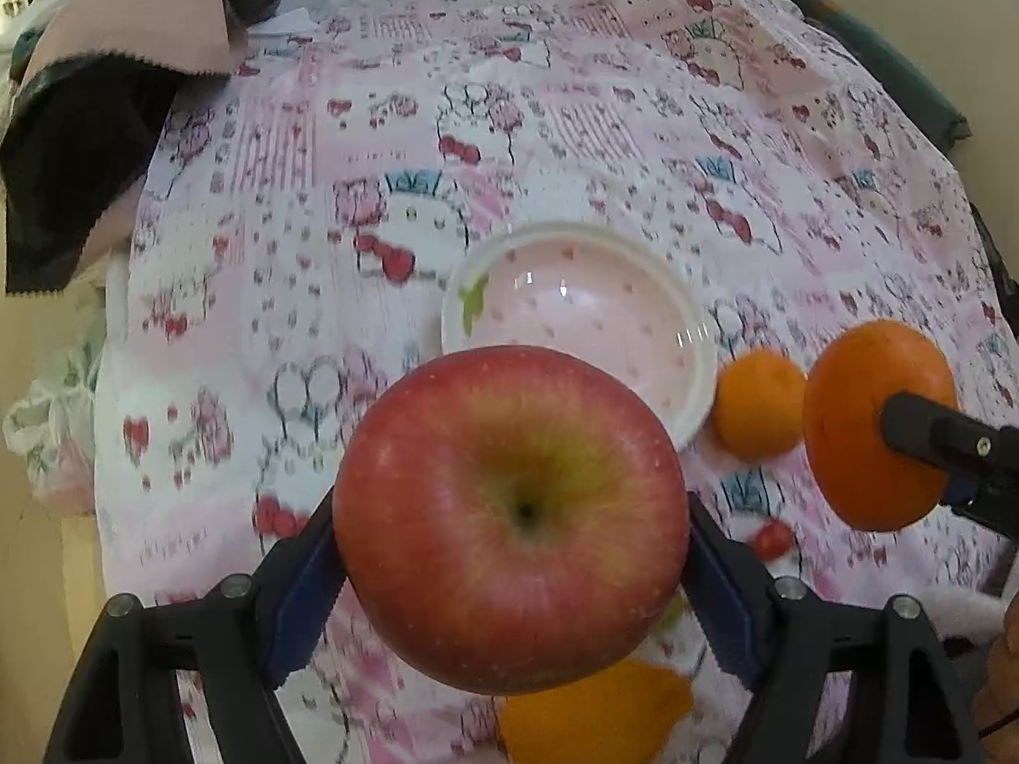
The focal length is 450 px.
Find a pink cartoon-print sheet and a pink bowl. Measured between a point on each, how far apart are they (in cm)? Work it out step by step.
Pink cartoon-print sheet: pixel (582, 126), depth ≈ 44.2 cm
Pink bowl: pixel (574, 301), depth ≈ 34.4 cm
Difference in the image plane ≈ 22.0 cm
Depth difference = 44.2 - 34.4 = 9.8 cm
Straight-line distance = sqrt(difference in the image plane^2 + depth difference^2) = sqrt(22.0^2 + 9.8^2) = 24.1 cm
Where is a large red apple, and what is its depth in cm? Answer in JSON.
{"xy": [510, 513], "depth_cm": 8.1}
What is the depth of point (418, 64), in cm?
44.5
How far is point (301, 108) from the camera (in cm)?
37.5
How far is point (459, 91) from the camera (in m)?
0.430
